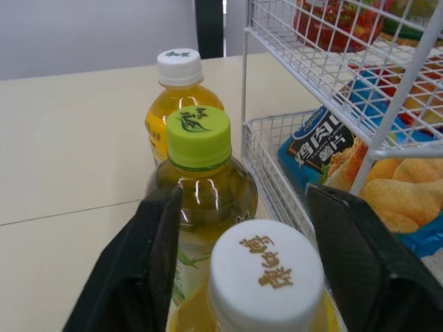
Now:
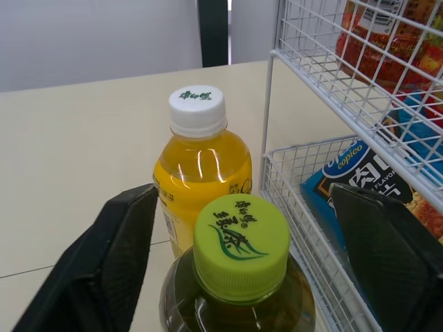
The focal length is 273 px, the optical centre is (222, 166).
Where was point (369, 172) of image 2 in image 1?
[325, 129]
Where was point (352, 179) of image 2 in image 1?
[313, 137]
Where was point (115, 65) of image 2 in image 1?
[117, 59]
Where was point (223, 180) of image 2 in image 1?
hidden
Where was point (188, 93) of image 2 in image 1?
[172, 52]
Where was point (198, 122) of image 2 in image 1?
[179, 73]
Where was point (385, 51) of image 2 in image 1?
[322, 19]
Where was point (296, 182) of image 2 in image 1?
[274, 151]
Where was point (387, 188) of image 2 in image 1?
[337, 138]
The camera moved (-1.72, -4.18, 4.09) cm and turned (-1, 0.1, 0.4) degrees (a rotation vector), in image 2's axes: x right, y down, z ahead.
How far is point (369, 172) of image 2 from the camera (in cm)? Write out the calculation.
Match in image 1: (325, 129)
Lens distortion: small
Corrected for the turn = (325, 129) rotated by (1, -0.1, -0.4) degrees = (324, 123)
Parallax in y = 123 - 172 = -49 px
Pixels from centre = 123 - 166 = -43 px
Depth = (focal length · move down - pixels from centre · move ahead) / parallax = (273 · (-4.18) - (-43) · 4.09) / (-49) = (-1141.14 - (-175.87)) / (-49) = -965.27 / (-49) = 19.7 cm
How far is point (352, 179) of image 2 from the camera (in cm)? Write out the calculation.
Match in image 1: (313, 137)
Lens distortion: small
Corrected for the turn = (313, 137) rotated by (1, -0.1, -0.4) degrees = (312, 132)
Parallax in y = 132 - 179 = -47 px
Pixels from centre = 132 - 166 = -34 px
Depth = (focal length · move down - pixels from centre · move ahead) / parallax = (273 · (-4.18) - (-34) · 4.09) / (-47) = (-1141.14 - (-139.06)) / (-47) = -1002.08 / (-47) = 21.3 cm
